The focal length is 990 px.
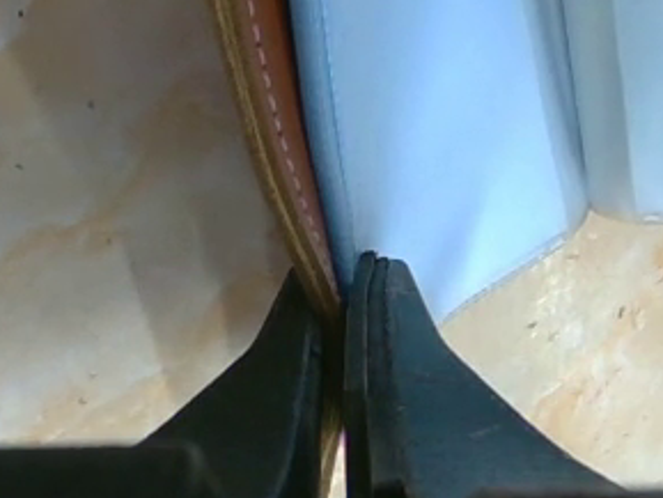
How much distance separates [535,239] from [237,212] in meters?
0.053

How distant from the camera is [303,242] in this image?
124 millimetres

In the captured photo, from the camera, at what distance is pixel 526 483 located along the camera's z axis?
0.079 metres

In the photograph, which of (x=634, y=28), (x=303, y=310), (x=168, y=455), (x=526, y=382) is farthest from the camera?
(x=526, y=382)

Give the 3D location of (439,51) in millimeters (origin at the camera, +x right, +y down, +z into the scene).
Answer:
(15, -27, 134)

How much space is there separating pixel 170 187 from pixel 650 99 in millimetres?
78

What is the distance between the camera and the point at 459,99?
5.60 inches

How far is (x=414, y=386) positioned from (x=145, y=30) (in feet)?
0.206

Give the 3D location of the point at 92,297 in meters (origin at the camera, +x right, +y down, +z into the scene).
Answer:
(-0.035, 0.007, 0.148)

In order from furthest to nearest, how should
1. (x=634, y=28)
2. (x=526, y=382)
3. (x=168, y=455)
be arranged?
(x=526, y=382) → (x=634, y=28) → (x=168, y=455)

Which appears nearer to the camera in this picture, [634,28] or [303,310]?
[303,310]

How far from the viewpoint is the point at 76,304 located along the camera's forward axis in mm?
148

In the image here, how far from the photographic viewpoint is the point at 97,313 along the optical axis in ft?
0.494

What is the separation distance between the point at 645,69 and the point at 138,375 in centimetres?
9.4

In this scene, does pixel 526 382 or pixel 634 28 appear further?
pixel 526 382

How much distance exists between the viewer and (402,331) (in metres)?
0.117

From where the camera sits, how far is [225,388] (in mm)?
98

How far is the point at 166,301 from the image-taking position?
0.156 meters

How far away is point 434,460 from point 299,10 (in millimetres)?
52

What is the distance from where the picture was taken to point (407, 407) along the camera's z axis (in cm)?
9.4

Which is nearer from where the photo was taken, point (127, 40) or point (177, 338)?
point (127, 40)

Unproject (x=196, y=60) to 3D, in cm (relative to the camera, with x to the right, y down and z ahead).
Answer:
(-1.9, -2.7, 13.8)

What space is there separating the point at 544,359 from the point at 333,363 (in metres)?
0.109
